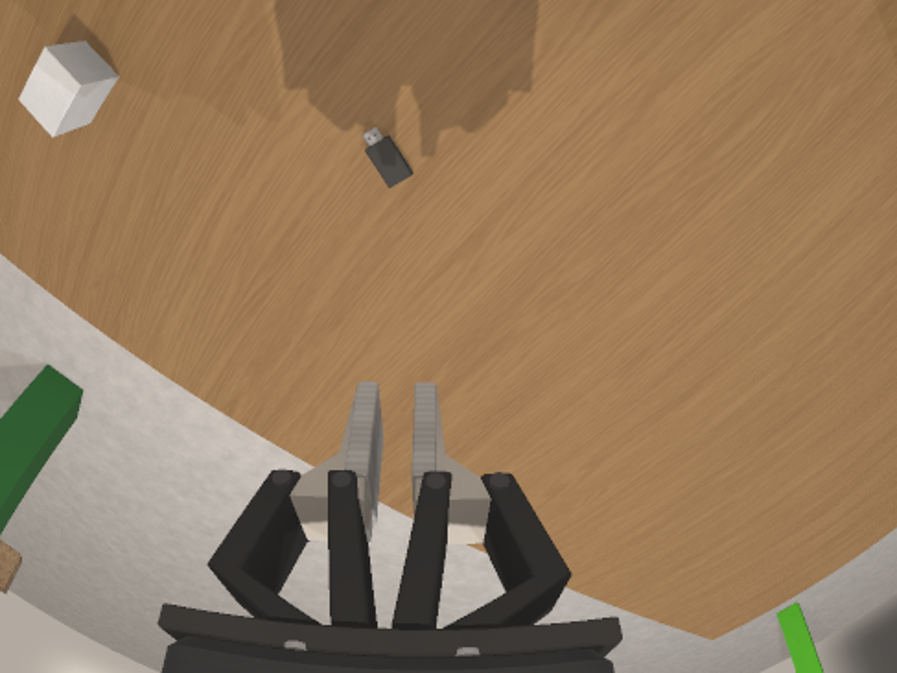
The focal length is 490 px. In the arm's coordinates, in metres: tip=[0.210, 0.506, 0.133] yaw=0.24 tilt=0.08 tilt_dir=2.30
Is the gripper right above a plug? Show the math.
Plug: pixel (387, 157)
Spot straight below the gripper: (422, 244)
Gap right in the picture: about -0.016 m
Gap up in the picture: about 0.049 m
Picture right, in the arm's axes = (cos(yaw), sin(yaw)) = (cos(0.24), sin(0.24)) = (0.971, 0.238)
Picture up, in the arm's axes = (-sin(yaw), cos(yaw)) = (-0.238, 0.971)
Move = gap right * picture right + gap up * picture up = -0.016 * (0.971, 0.238) + 0.049 * (-0.238, 0.971) = (-0.027, 0.044) m
New position = tip + move = (0.210, 0.506) + (-0.027, 0.044) = (0.183, 0.550) m
Distance to move = sqrt((-0.027)^2 + 0.044^2) = 0.052 m
Lined up (within 0.02 m)? 0.052 >= 0.02, so no
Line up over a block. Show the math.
Block: pixel (67, 87)
Spot straight below the gripper: (422, 244)
Gap right in the picture: about -0.176 m
Gap up in the picture: about 0.109 m
Picture right, in the arm's axes = (cos(yaw), sin(yaw)) = (cos(0.24), sin(0.24)) = (0.971, 0.238)
Picture up, in the arm's axes = (-sin(yaw), cos(yaw)) = (-0.238, 0.971)
Move = gap right * picture right + gap up * picture up = -0.176 * (0.971, 0.238) + 0.109 * (-0.238, 0.971) = (-0.197, 0.064) m
New position = tip + move = (0.210, 0.506) + (-0.197, 0.064) = (0.013, 0.570) m
Distance to move = sqrt((-0.197)^2 + 0.064^2) = 0.207 m
Lined up before moving (within 0.02 m)? 0.207 >= 0.02, so no
